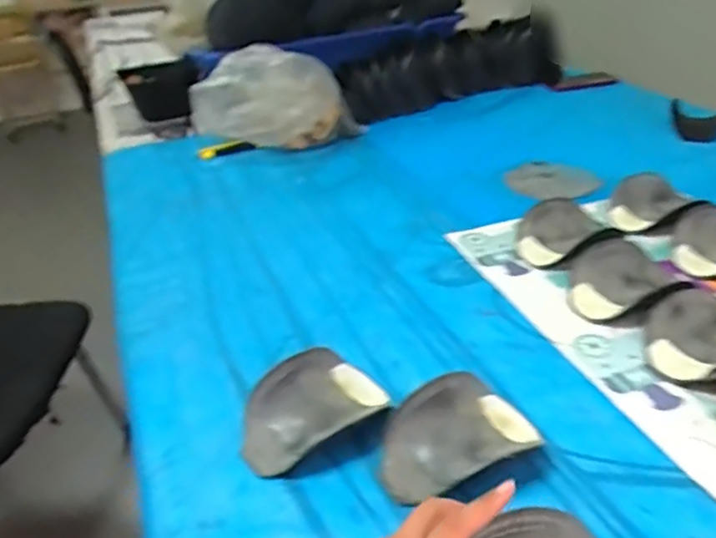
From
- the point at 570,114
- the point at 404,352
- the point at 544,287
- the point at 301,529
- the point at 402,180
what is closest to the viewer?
the point at 301,529

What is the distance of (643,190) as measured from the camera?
959 millimetres

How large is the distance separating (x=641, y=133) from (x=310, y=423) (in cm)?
104.9

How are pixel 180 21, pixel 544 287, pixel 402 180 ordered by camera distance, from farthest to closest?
pixel 180 21
pixel 402 180
pixel 544 287

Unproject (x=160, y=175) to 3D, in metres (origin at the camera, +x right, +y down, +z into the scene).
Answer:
(-0.378, -0.178, 1.189)

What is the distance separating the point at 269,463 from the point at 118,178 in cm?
81.4

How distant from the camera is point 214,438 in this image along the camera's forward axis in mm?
591

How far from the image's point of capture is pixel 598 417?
59.7 centimetres

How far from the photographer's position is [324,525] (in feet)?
1.66

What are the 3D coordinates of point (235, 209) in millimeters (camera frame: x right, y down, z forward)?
(-209, -102, 1059)

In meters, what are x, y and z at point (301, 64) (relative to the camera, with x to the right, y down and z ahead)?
(-0.116, -0.422, 1.283)

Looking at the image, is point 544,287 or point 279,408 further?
point 544,287

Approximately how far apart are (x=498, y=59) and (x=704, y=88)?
0.66 metres

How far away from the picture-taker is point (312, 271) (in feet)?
2.85

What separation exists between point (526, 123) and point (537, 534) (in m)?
1.10

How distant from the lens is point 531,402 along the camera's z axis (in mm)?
620

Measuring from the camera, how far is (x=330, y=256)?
2.942 ft

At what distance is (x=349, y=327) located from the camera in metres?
0.75

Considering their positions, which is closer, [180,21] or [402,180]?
[402,180]

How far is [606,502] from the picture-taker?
510 millimetres

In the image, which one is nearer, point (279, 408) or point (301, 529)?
point (301, 529)

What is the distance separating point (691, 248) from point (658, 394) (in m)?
0.30

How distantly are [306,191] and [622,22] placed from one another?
1261 mm
